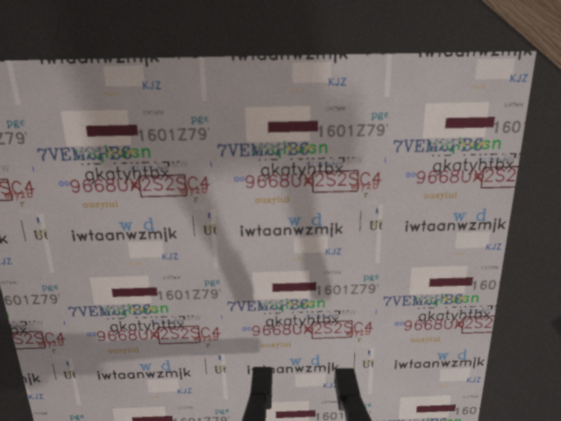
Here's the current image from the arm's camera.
### Which object has the greater depth, point 149,74 or point 356,248?
A: point 356,248 B: point 149,74
A

### Taking depth into account, what's the distance between point 252,189 and point 149,74?
A: 104 mm B: 56 mm C: 16 mm D: 30 mm
B

### is point 323,118 closer than 310 mm to the camera
A: Yes B: No
A

### Depth reading at point 252,189?
A: 95 mm B: 165 mm
B

